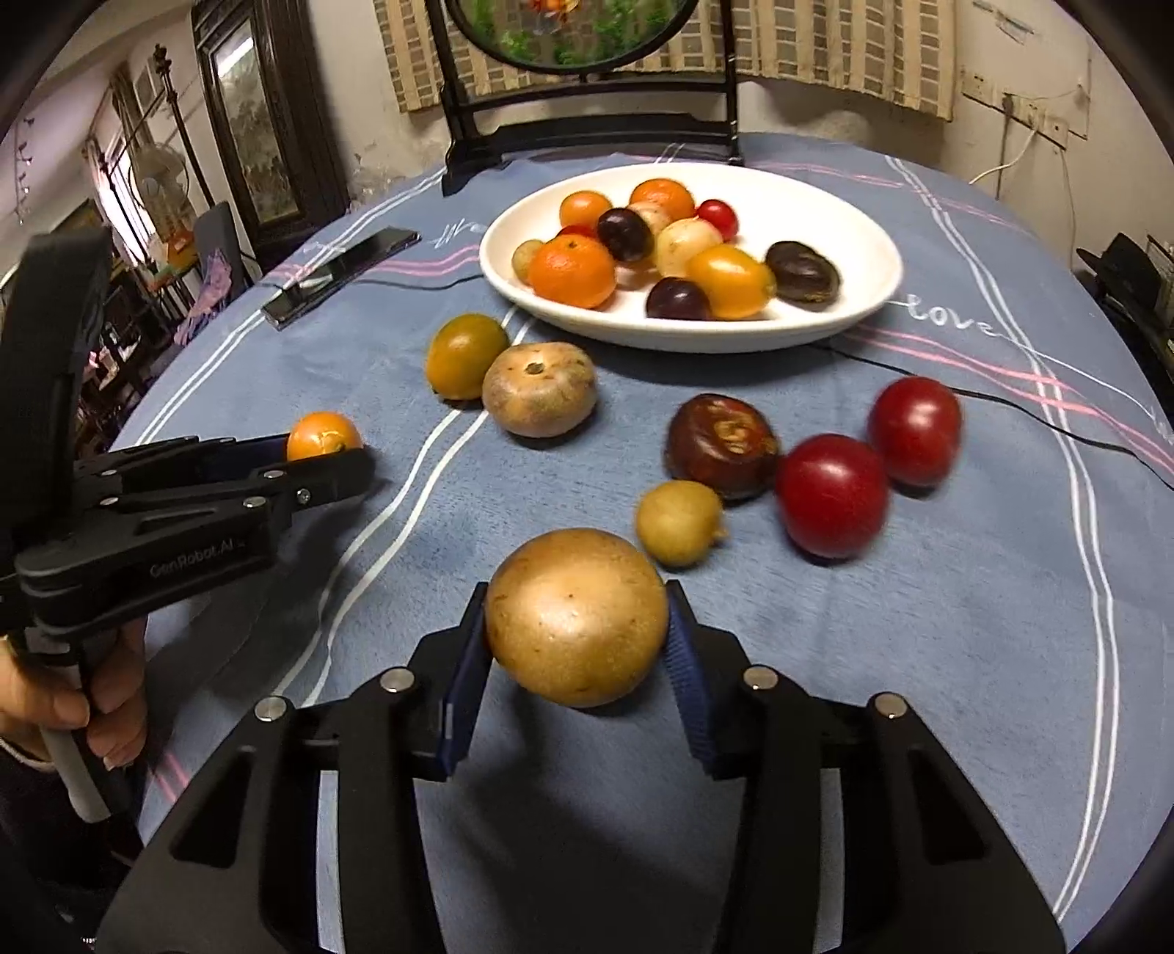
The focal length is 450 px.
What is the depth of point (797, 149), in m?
0.41
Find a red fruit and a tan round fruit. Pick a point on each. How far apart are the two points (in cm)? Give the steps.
Red fruit: pixel (829, 485), depth ≈ 11.5 cm
Tan round fruit: pixel (577, 607), depth ≈ 9.4 cm
Offset across the image ≈ 7.6 cm
Depth offset = 11.5 - 9.4 = 2.1 cm
Distance = √(offset across the image² + depth offset²) = √(7.6² + 2.1²) = 7.9 cm
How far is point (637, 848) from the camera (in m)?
0.09
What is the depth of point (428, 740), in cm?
6.3
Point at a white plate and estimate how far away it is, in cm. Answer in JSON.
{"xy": [776, 207], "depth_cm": 26.7}
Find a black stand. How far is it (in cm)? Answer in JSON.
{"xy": [475, 150], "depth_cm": 46.3}
